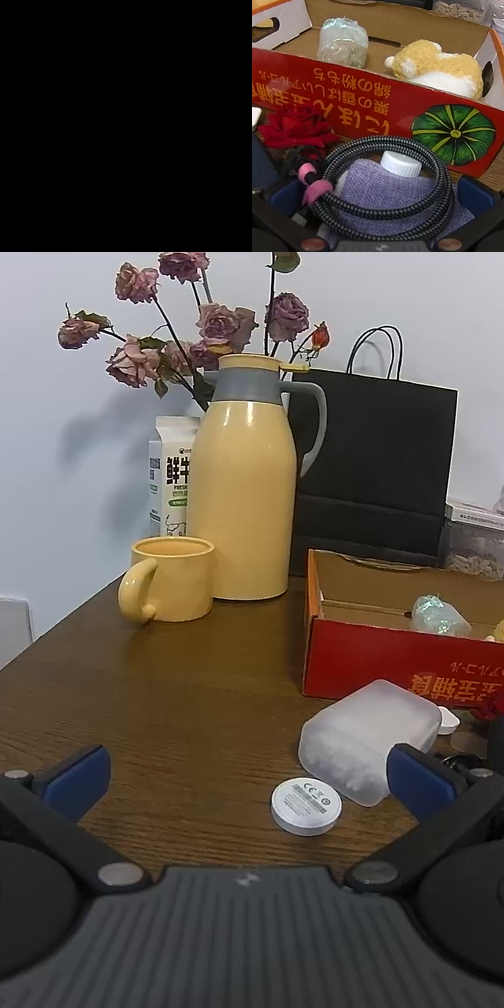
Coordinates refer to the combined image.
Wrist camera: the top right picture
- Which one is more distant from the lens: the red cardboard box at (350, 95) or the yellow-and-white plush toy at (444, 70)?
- The yellow-and-white plush toy
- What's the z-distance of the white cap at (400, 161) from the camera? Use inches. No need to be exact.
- 6 inches
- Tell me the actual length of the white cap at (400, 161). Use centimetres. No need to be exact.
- 3 centimetres
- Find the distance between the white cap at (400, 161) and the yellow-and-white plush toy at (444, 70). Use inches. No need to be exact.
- 4 inches
